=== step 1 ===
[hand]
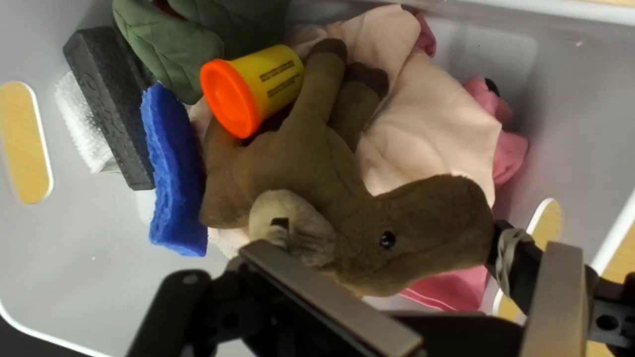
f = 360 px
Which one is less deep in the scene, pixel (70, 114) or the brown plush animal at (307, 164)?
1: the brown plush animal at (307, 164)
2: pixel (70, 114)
1
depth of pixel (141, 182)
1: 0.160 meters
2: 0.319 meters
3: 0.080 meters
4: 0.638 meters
2
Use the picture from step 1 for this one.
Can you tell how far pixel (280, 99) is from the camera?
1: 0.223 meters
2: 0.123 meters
1
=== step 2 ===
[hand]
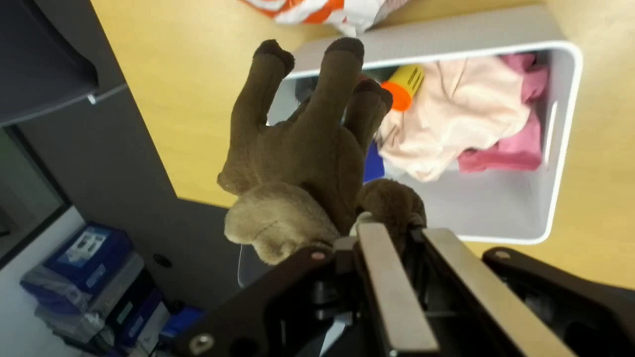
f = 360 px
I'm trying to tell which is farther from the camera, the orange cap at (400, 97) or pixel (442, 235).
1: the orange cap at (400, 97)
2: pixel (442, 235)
1
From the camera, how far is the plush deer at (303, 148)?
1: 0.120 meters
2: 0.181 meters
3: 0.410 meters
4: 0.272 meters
2
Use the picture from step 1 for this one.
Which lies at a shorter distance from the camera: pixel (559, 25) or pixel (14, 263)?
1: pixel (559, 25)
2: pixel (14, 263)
1
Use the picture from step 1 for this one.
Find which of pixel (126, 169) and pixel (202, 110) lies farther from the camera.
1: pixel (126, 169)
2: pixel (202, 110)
1
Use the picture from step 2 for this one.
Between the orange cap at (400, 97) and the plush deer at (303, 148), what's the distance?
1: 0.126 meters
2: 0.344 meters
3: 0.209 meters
2
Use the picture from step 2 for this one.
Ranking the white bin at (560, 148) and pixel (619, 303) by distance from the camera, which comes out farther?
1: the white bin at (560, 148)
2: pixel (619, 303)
1
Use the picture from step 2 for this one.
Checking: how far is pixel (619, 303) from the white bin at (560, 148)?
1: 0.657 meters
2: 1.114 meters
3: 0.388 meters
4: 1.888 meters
3
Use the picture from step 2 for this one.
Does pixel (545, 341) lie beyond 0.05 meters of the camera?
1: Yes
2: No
1
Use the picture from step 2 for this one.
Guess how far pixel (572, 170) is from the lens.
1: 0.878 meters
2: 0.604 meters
2
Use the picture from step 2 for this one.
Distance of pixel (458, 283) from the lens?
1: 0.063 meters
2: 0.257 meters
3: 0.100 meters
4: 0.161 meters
3
